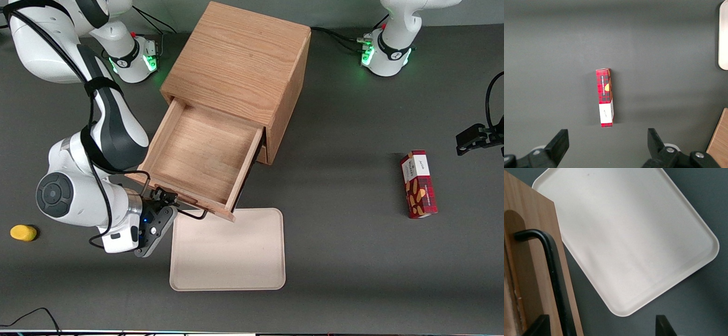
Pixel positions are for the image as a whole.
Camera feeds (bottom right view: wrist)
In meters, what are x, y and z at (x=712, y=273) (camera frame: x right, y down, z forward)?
(0.202, 0.046, 0.378)

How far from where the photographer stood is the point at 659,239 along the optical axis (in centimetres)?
39.4

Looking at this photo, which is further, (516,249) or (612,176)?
(612,176)

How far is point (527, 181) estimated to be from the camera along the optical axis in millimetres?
441

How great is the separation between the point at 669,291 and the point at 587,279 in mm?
186

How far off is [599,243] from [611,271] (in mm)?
70

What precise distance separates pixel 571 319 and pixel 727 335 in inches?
14.66

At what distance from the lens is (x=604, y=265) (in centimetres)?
41.0

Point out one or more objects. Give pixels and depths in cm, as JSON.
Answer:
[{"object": "handle", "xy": [556, 285], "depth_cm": 14.5}]

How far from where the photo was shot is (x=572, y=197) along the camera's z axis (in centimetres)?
42.3

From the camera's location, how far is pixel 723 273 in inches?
14.75

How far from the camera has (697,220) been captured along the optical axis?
0.38 m

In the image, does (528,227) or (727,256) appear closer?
(528,227)

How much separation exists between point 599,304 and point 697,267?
0.752ft

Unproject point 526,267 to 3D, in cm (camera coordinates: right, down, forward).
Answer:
(-7.9, 1.3, 15.5)

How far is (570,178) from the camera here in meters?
0.42

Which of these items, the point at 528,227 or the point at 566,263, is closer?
the point at 528,227

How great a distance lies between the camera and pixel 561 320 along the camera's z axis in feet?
0.47
